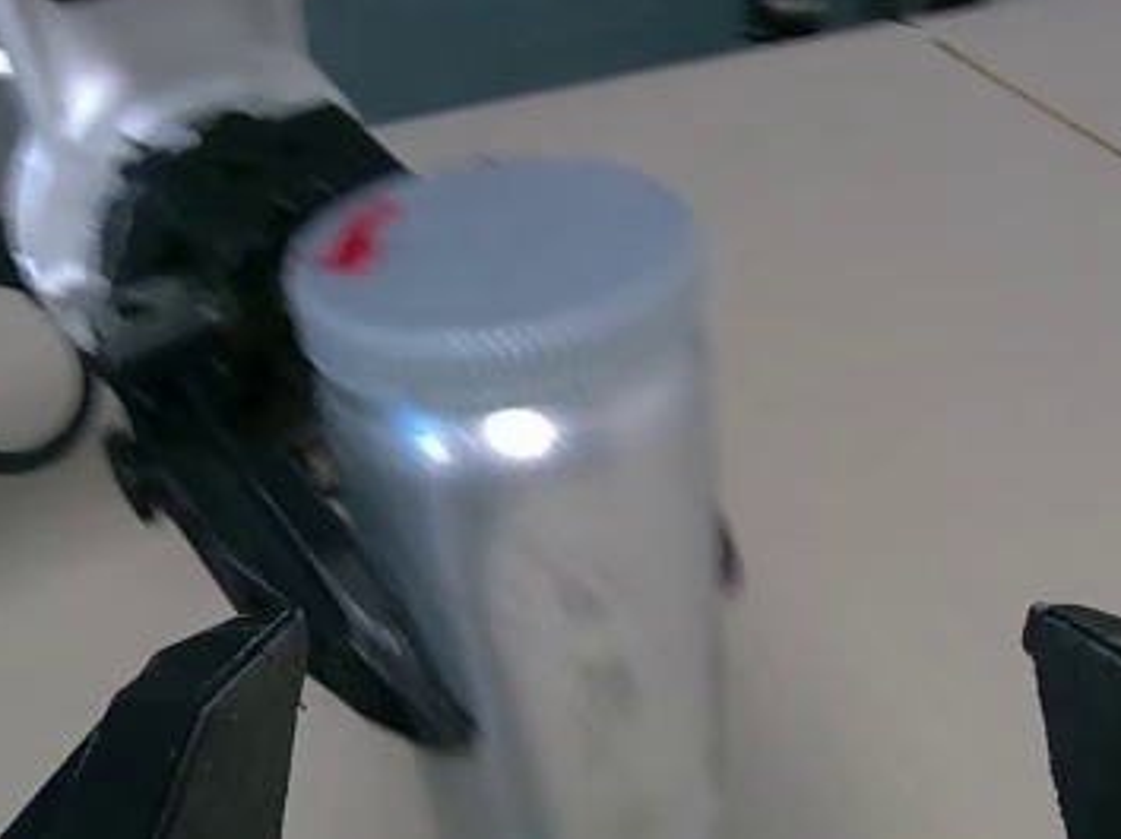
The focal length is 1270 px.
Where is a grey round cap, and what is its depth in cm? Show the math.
Position in the image: (489, 280)
Endpoints: (296, 311), (697, 252)
Span in pixels = √((697 − 296)² + (311 − 252)²) = 405 px
Real span ≈ 5.1 cm
Depth = focal length × real span ÷ span in pixels = 1270 × 5.1 ÷ 405 = 16.0 cm
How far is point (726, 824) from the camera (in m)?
0.349
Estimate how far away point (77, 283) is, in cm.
22.6
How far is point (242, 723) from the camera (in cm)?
10.7
